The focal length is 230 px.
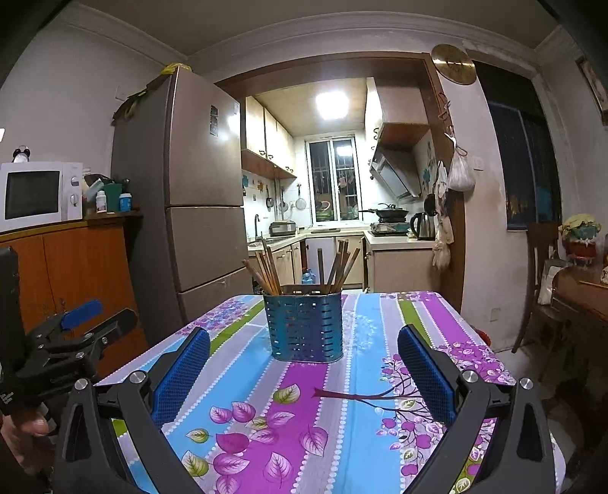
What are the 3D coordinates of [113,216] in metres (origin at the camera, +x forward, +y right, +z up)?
(0.703, -0.764, 0.174)

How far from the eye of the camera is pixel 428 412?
0.240 metres

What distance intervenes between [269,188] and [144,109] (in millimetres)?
2564

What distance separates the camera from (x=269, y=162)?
2.387 meters

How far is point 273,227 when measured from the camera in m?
3.248

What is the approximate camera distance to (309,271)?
3101 millimetres

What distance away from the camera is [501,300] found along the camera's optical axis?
114.7cm

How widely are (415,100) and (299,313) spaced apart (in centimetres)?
176.6

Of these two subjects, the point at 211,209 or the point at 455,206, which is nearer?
the point at 211,209

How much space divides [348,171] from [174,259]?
3.153 m

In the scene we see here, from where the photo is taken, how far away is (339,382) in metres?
0.352

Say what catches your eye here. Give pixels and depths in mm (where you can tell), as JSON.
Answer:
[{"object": "worktop", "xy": [342, 437], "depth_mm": 232}, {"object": "tall fridge", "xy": [198, 182], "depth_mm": 934}, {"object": "microwave", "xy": [38, 196]}, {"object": "utensil holder", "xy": [304, 329], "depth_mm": 417}]

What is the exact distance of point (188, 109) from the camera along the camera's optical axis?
0.811 m

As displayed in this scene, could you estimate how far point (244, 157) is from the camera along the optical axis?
2078 mm

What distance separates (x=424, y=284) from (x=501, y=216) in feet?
2.461

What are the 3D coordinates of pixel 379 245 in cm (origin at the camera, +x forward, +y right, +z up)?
(155.8, 52.5, 9.3)

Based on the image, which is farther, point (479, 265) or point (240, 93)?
point (240, 93)

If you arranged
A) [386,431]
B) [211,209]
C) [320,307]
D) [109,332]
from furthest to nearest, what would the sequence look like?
[211,209] > [320,307] > [386,431] > [109,332]
